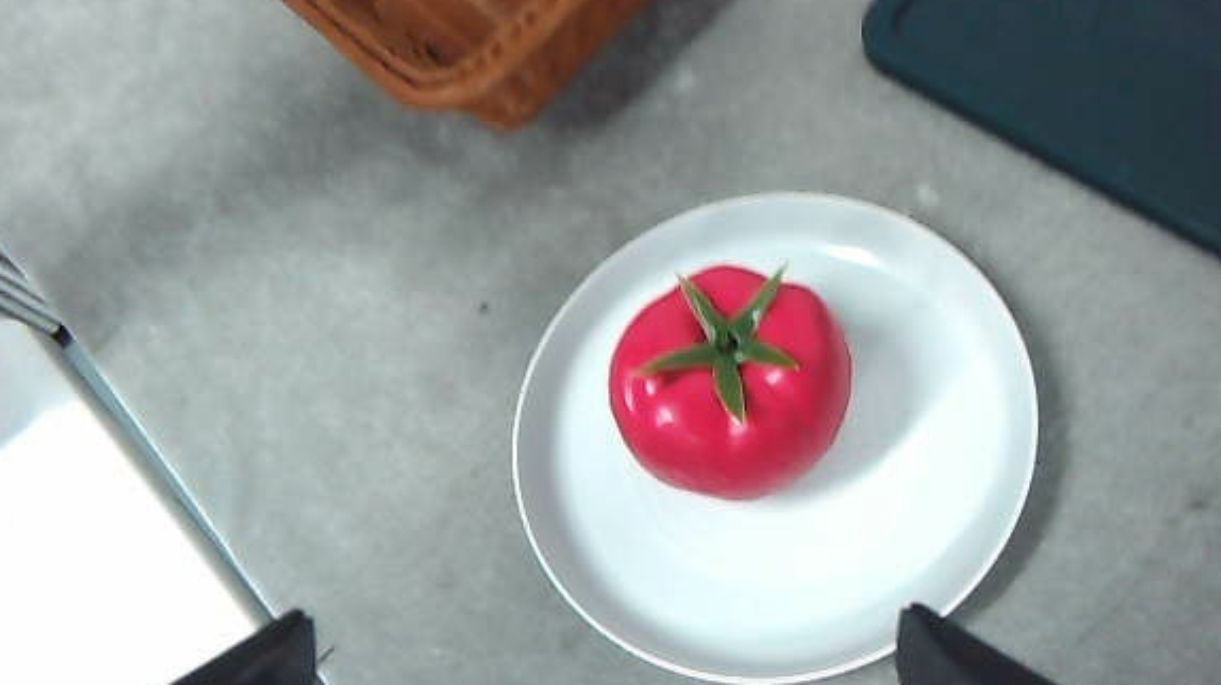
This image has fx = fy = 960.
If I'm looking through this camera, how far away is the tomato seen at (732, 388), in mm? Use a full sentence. From the lens, the tomato seen at (732, 388) is about 299 mm away.
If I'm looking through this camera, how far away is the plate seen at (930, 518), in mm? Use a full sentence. From the lens, the plate seen at (930, 518) is about 325 mm away.
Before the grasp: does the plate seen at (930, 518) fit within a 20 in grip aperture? yes
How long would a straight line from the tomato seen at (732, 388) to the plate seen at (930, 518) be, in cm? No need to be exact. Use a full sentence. The distance separating the tomato seen at (732, 388) and the plate seen at (930, 518) is roughly 9 cm.
